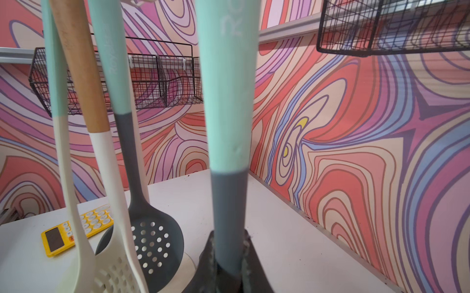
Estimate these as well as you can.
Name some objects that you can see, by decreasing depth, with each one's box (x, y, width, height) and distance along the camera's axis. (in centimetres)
1. black wire basket: [29, 37, 174, 79], 51.0 cm
2. yellow calculator: [41, 204, 73, 53], 36.3 cm
3. gray slotted spoon: [88, 0, 96, 292], 22.9 cm
4. white slotted spatula: [50, 0, 98, 293], 18.5 cm
5. white slotted spatula: [41, 0, 54, 293], 13.2 cm

